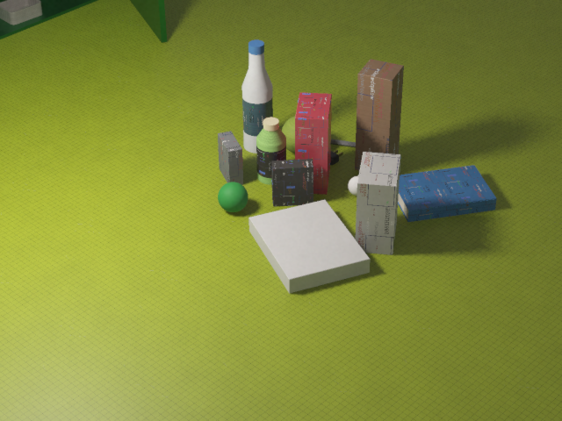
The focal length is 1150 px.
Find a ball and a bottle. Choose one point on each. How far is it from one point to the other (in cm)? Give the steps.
Ball: pixel (233, 196), depth ≈ 210.5 cm
Bottle: pixel (270, 148), depth ≈ 216.9 cm
Difference across the image ≈ 11.4 cm
Depth difference = 216.9 - 210.5 = 6.4 cm
Straight-line distance = √(difference across the image² + depth difference²) = √(11.4² + 6.4²) = 13.1 cm
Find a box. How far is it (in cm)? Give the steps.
Pixel: (230, 158)
Edge pixels: (229, 132), (231, 181)
Size in the image = √((231 - 229)² + (181 - 132)²) = 49 px
Physical size ≈ 9.7 cm
Distance from the camera = focal length × physical size / size in the image = 1150 × 9.7 / 49 = 227.7 cm
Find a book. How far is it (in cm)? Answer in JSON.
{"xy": [444, 194], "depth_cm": 214.0}
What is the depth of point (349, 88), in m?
2.53
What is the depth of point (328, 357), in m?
1.82
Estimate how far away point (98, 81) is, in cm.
256.0
